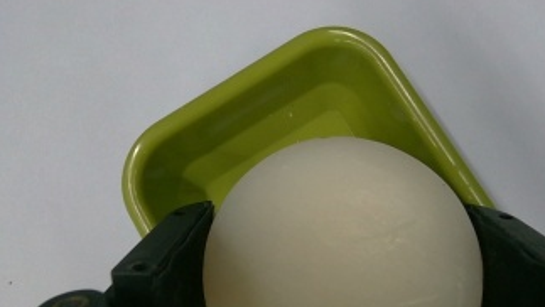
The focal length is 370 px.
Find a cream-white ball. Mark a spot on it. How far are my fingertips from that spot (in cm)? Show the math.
Where the fingertips would meet: pixel (328, 225), depth: about 11.2 cm
Cream-white ball: pixel (343, 265), depth: about 7.3 cm
Forward = object depth - fingertip depth = 7.3 - 11.2 = -3.9 cm
Right of the fingertips: about 0.0 cm
Down from the fingertips: about 0.5 cm
Distance = sqrt(forward^2 + right^2 + down^2) = sqrt((-3.9)^2 + 0.0^2 + 0.5^2) = 3.9 cm
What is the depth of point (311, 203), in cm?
7.7
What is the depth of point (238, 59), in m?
0.148
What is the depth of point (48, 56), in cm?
15.8
